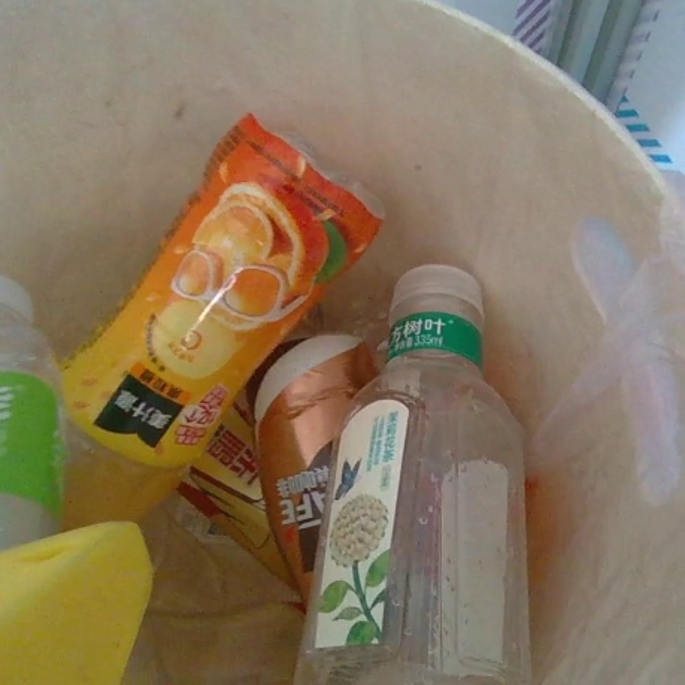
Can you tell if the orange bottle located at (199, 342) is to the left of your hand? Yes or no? Yes.
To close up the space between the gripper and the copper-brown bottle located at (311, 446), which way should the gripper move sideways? Left.
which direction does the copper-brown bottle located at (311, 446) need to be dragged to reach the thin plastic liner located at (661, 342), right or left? Right.
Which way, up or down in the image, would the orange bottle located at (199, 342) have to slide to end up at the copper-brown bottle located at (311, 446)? Down.
